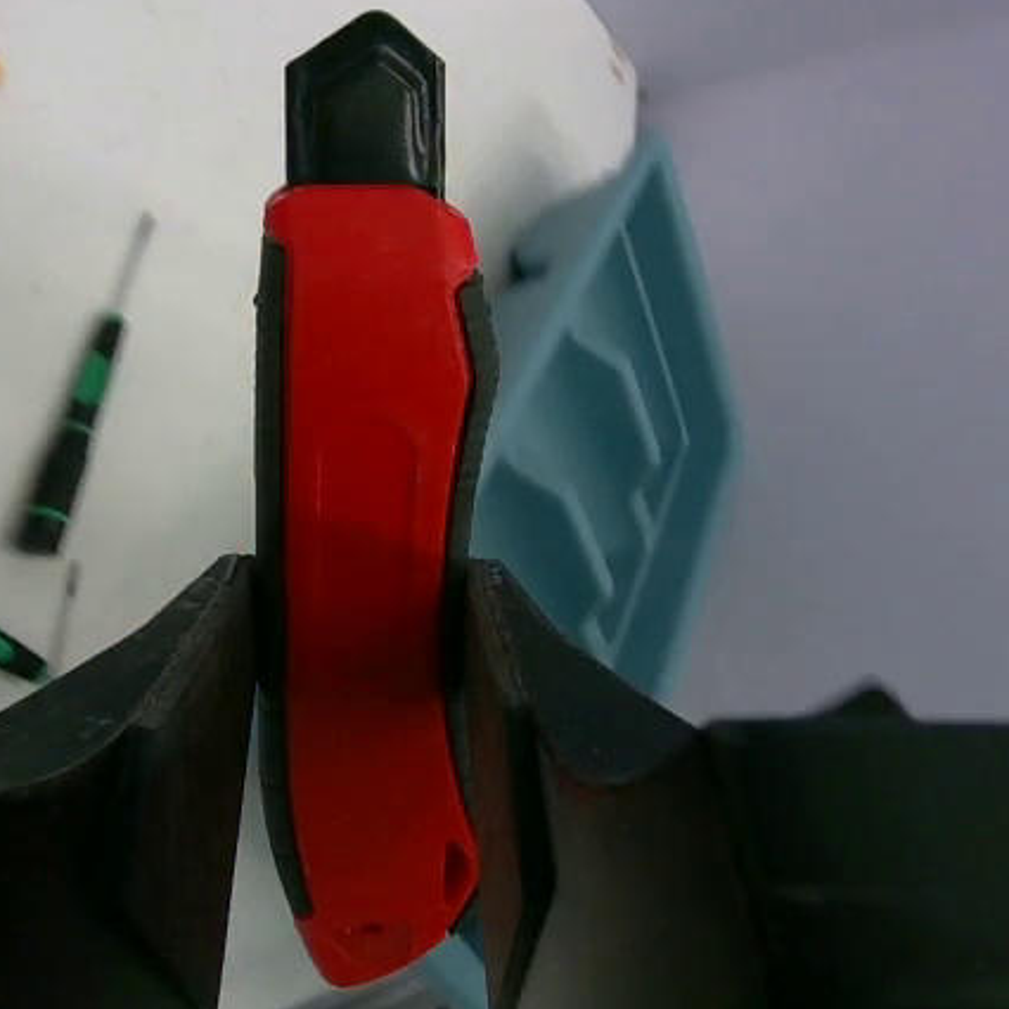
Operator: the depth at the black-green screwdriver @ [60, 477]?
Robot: 33.6 centimeters.
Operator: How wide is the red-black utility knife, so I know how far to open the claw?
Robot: 2.9 centimeters.
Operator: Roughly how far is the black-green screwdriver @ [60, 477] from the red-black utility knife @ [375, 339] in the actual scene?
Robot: 24.8 centimeters.
